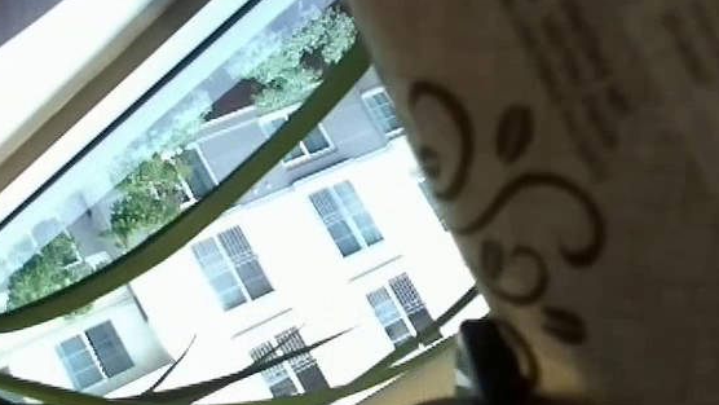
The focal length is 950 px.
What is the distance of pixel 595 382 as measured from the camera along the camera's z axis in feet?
0.398

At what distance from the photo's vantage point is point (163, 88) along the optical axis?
0.942 m

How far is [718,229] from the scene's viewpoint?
4.35 inches

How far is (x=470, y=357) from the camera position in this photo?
5.77 inches

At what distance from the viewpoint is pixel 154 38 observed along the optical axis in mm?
874

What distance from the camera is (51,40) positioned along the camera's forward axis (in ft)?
2.610
